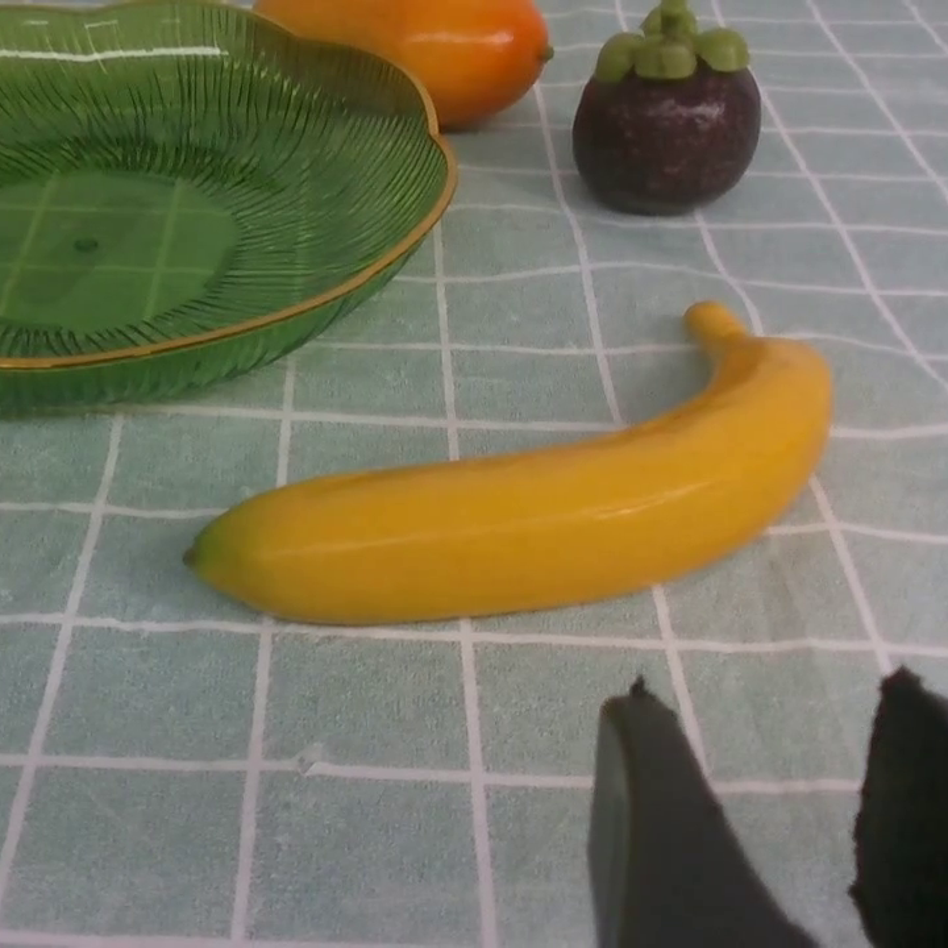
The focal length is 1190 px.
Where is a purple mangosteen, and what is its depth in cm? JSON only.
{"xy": [670, 100], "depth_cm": 40.1}
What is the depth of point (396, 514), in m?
0.27
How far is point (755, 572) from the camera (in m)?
0.30
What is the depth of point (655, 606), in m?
0.29
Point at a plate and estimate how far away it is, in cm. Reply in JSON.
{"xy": [45, 208], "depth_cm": 43.3}
